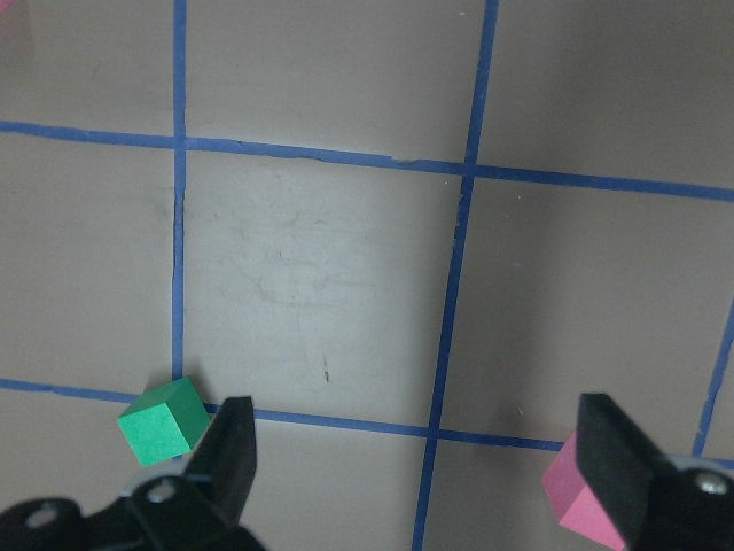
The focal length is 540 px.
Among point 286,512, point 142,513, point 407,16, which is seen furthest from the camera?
point 286,512

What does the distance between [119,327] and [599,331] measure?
423 mm

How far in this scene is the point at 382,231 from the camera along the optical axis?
17.71 inches

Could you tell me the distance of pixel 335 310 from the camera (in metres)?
0.469

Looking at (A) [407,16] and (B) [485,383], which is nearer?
(A) [407,16]

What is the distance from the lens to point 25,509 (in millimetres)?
92

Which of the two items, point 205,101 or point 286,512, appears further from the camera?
point 286,512

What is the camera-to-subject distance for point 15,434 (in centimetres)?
51.5

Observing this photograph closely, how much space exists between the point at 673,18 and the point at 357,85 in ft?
0.798

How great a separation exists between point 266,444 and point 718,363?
0.409 meters

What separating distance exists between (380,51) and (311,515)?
425 mm

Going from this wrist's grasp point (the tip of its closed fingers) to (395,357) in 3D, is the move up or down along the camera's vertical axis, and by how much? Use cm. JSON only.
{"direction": "down", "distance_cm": 3.6}

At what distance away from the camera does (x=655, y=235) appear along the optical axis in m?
0.439

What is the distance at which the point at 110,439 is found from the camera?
511 mm

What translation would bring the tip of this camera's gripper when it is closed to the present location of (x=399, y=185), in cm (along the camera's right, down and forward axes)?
(0.8, -11.1, 28.1)

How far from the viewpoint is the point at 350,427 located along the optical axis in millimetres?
495

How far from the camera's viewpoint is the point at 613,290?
452 mm

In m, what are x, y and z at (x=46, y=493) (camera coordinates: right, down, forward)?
(-0.327, 0.218, 0.529)

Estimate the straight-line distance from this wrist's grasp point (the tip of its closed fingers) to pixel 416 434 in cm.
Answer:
35.2

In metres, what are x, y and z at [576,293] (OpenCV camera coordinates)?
(0.169, 0.017, 0.454)

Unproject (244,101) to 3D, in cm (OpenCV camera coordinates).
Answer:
(-10.5, -13.8, 43.0)

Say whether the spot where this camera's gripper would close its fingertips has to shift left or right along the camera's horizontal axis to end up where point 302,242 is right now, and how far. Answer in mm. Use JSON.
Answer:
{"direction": "left", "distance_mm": 74}

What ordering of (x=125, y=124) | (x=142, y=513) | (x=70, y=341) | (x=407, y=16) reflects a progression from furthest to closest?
(x=70, y=341) > (x=125, y=124) > (x=407, y=16) > (x=142, y=513)

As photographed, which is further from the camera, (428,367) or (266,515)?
(266,515)

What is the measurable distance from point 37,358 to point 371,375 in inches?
12.17

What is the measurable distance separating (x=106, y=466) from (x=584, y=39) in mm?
567

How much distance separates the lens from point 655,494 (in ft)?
0.341
